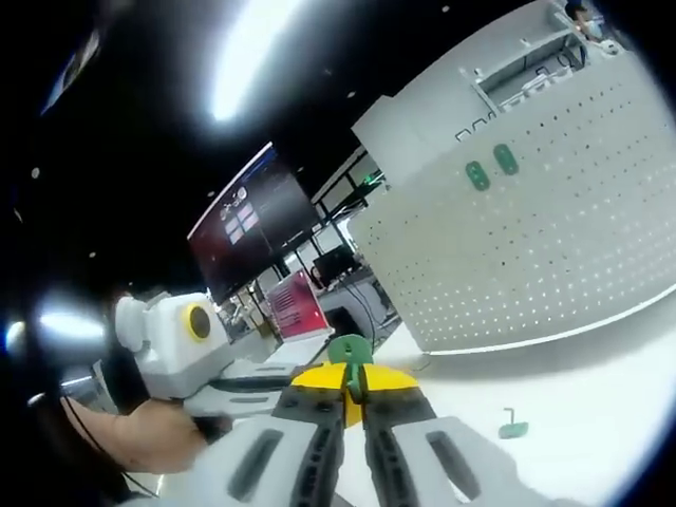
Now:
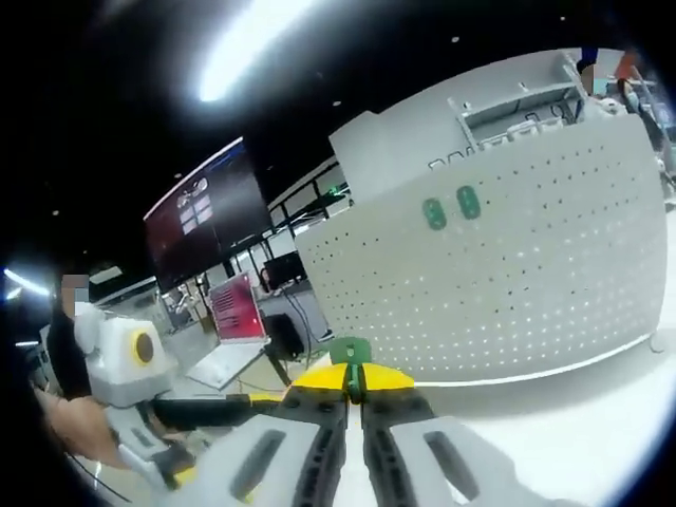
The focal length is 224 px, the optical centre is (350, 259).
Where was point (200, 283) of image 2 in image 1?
[252, 291]
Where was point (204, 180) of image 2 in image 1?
[242, 189]
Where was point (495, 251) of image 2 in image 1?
[539, 203]
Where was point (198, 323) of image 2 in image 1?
[255, 331]
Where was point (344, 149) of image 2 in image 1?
[370, 137]
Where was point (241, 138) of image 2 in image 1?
[270, 143]
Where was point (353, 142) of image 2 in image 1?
[376, 128]
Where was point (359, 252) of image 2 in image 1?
[413, 226]
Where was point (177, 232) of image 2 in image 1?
[225, 243]
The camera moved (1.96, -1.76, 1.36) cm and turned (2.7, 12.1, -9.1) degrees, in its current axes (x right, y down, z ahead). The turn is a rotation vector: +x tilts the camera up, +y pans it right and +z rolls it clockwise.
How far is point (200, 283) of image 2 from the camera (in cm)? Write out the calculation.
Same point in image 1: (252, 291)
Lens distortion: too large to triangulate
Estimated depth ≈ 351.0 cm
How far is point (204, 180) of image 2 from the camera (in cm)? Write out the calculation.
Same point in image 1: (242, 189)
Lens distortion: too large to triangulate
Estimated depth ≈ 60.5 cm
